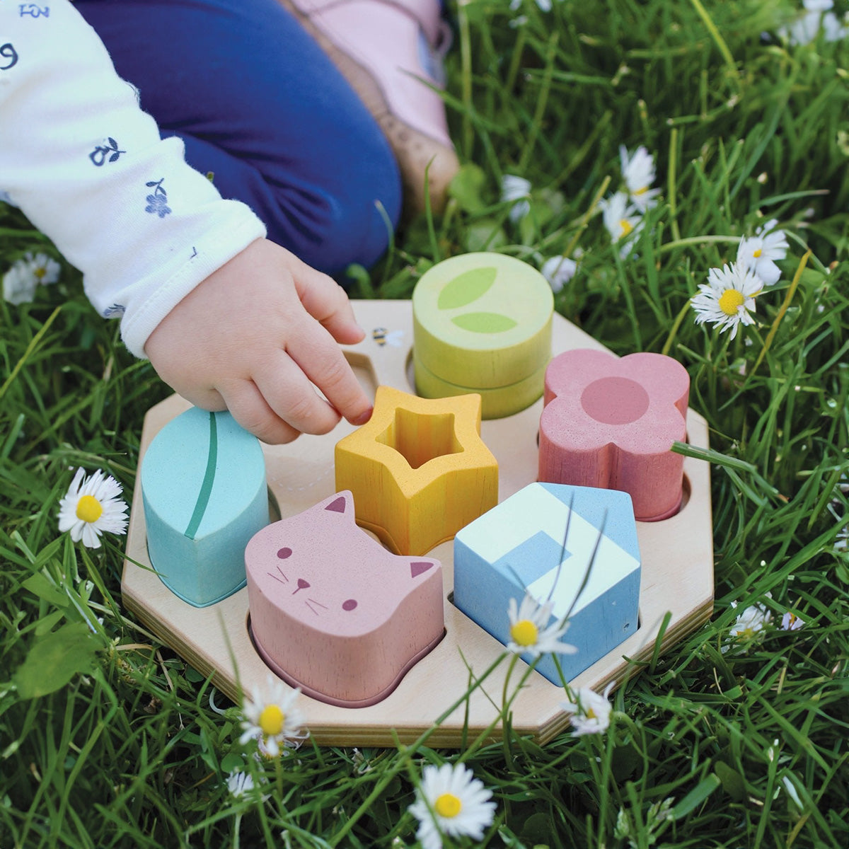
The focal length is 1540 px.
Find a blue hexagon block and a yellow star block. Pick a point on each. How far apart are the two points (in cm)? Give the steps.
Blue hexagon block: at (555, 568), depth ≈ 49.1 cm
Yellow star block: at (419, 470), depth ≈ 52.0 cm
Difference in the image plane ≈ 5.3 cm
Depth difference = 52.0 - 49.1 = 2.9 cm
Distance = √(difference in the image plane² + depth difference²) = √(5.3² + 2.9²) = 6.0 cm
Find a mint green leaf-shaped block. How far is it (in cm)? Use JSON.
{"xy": [202, 504], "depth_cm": 51.0}
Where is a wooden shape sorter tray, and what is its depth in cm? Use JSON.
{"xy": [461, 640], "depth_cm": 51.0}
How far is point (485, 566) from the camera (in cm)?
49.3
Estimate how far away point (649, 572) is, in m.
0.532
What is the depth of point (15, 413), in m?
0.615
